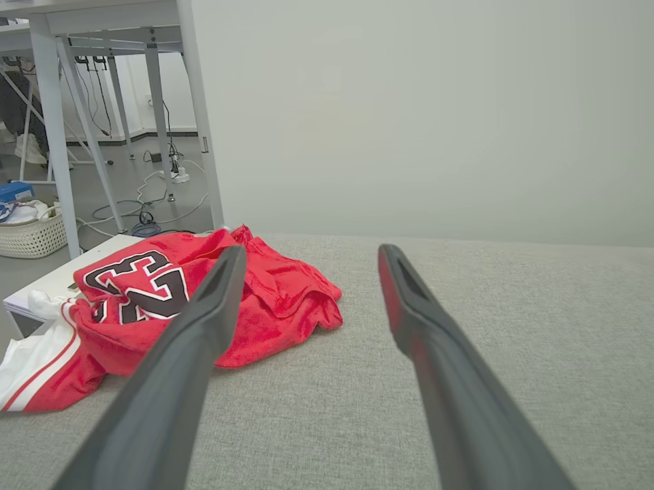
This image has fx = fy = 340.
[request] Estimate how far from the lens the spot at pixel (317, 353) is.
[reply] The range from the camera to the spot at pixel (317, 353) is 28.7 centimetres.
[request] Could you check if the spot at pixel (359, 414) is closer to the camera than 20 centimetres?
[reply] no
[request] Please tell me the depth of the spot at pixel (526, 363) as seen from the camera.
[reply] The z-distance from the camera to the spot at pixel (526, 363) is 28.1 centimetres.
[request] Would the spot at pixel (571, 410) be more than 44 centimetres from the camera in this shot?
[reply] no
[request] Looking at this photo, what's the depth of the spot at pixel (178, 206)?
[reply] Relative to the camera, the spot at pixel (178, 206) sits at a depth of 157.2 centimetres.
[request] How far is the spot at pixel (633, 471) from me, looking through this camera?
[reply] Measured from the camera, the spot at pixel (633, 471) is 21.2 centimetres away.
